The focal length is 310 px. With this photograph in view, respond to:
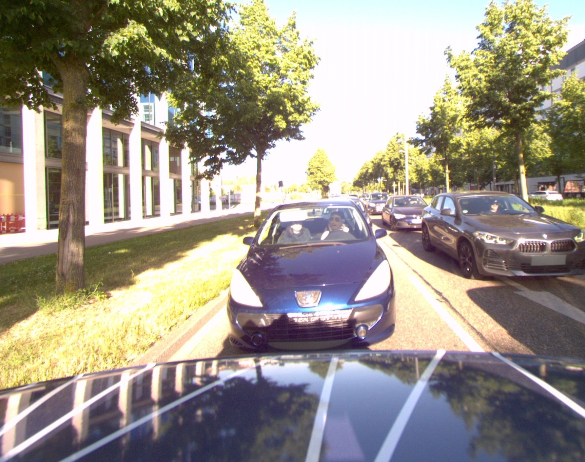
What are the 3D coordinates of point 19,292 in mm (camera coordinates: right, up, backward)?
(-4912, -1065, -6668)

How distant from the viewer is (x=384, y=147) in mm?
60757

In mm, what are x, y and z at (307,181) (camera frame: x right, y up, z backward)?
(2834, 8539, -52448)

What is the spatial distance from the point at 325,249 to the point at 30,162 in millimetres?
17886

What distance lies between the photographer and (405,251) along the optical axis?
8.50 meters

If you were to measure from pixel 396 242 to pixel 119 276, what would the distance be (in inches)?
297

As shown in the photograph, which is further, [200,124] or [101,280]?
[200,124]

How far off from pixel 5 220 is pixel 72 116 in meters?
16.5

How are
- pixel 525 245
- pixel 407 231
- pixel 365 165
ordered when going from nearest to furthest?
pixel 525 245 < pixel 407 231 < pixel 365 165

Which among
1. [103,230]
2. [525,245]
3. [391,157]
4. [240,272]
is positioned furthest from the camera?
[391,157]

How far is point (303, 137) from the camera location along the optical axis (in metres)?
16.7

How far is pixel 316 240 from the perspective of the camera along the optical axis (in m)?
5.74

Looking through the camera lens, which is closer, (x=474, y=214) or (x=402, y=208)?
(x=474, y=214)

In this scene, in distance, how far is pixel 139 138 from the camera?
23.8 m

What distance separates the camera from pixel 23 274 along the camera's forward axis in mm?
8098

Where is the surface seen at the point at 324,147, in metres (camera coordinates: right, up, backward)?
(6.91, 17.47, -62.96)

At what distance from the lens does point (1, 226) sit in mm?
17158

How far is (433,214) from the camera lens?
7.20 meters

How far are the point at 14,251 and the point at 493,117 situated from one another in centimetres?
1949

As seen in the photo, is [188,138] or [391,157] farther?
[391,157]

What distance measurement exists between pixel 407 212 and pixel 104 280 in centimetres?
944

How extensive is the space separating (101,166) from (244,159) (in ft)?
32.1

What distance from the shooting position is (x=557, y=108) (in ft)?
69.2
